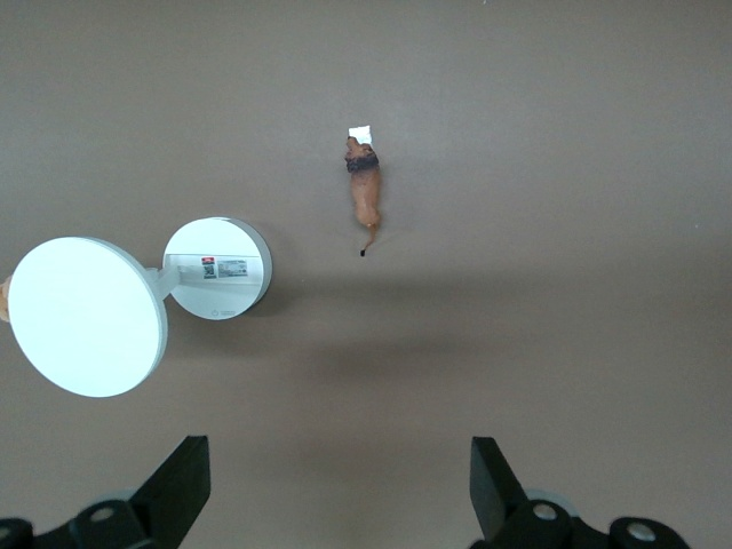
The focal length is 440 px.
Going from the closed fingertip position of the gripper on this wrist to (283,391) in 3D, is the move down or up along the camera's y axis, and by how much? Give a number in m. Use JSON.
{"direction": "down", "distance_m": 0.081}

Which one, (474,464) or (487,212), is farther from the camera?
(487,212)

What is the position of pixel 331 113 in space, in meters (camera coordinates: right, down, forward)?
(-0.043, -0.187, 0.500)

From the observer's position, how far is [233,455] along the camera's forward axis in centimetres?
58.5

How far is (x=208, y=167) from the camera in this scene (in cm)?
51.7

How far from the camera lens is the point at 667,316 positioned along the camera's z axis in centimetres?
52.4

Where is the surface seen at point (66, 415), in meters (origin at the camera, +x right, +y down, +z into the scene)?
(-0.404, 0.182, 0.587)

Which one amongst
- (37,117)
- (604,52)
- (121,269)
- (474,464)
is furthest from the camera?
(37,117)

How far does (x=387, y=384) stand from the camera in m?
0.557

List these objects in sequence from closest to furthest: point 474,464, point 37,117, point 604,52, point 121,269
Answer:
1. point 474,464
2. point 121,269
3. point 604,52
4. point 37,117

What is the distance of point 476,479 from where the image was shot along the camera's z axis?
0.142 metres

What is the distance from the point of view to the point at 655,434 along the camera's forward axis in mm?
553

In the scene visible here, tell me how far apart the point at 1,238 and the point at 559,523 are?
67.7cm

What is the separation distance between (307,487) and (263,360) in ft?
0.608

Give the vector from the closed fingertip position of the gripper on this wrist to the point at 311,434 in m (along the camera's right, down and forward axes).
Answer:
(-0.065, 0.138, 0.410)

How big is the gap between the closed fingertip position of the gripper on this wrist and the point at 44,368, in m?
0.277

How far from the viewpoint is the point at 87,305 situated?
0.306 metres

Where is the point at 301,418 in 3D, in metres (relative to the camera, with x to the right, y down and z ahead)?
(-0.088, 0.179, 0.571)

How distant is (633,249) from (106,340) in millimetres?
537

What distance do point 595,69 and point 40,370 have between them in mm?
591

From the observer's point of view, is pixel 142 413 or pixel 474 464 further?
pixel 142 413

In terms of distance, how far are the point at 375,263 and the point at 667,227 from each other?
0.339m

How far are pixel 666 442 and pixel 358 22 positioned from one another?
24.61 inches

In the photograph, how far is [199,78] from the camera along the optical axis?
0.499 meters

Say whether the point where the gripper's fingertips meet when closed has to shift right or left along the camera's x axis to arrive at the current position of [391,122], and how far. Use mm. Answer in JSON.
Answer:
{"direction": "right", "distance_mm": 35}

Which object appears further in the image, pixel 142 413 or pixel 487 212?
pixel 142 413

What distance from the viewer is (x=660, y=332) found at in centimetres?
52.9
